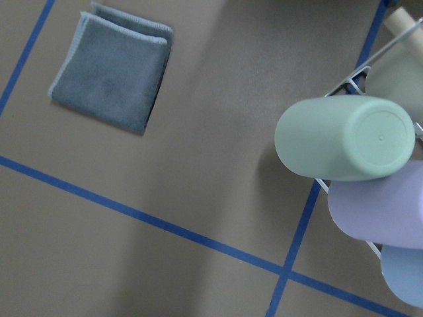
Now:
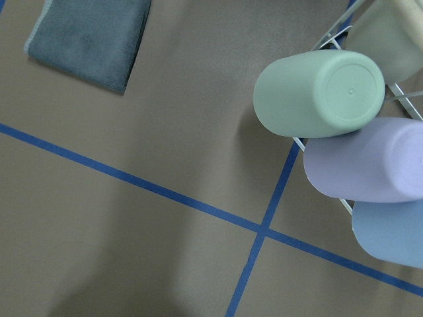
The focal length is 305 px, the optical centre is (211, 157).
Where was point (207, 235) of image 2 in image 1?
[227, 278]
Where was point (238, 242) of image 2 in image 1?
[260, 285]
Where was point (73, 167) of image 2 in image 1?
[91, 207]
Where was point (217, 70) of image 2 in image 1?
[236, 111]
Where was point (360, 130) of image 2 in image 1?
[391, 176]
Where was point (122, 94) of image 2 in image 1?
[142, 135]
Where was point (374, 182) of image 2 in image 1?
[409, 229]
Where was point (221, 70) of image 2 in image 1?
[239, 111]
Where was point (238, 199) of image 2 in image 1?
[259, 240]
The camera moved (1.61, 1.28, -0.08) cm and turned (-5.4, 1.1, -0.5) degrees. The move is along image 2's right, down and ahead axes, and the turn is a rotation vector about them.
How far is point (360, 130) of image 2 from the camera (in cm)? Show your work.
Same point in image 1: (391, 176)
Lens distortion: small
Corrected for the turn = (391, 176) rotated by (5.4, -1.1, 0.5) degrees = (383, 149)
Shift in x = 383 - 360 = 23 px
Pixels from centre = 383 - 211 = 172 px
Depth = (focal length * move right - pixels from centre * move ahead) / shift = (305 * 1.61 - 172 * (-0.08)) / 23 = (491.05 - (-13.76)) / 23 = 504.81 / 23 = 21.9 cm
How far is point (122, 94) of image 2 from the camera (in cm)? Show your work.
Same point in image 1: (142, 135)
Lens distortion: small
Corrected for the turn = (142, 135) rotated by (5.4, -1.1, 0.5) degrees = (135, 105)
Shift in x = 135 - 122 = 13 px
Pixels from centre = 135 - 211 = -76 px
Depth = (focal length * move right - pixels from centre * move ahead) / shift = (305 * 1.61 - (-76) * (-0.08)) / 13 = (491.05 - 6.08) / 13 = 484.97 / 13 = 37.3 cm
